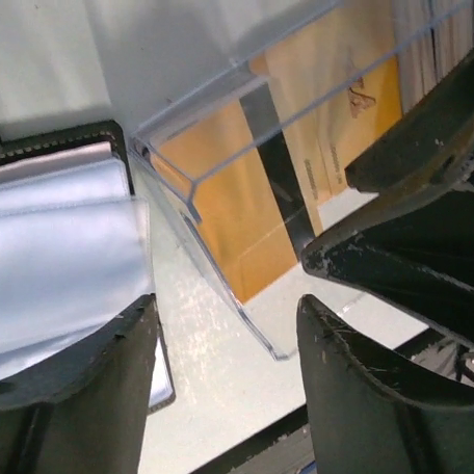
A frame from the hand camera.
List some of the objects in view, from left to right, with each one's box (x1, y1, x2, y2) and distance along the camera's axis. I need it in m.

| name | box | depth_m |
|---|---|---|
| brown cardboard card | [251, 23, 332, 234] | 0.198 |
| brown cardboard card | [316, 2, 402, 195] | 0.221 |

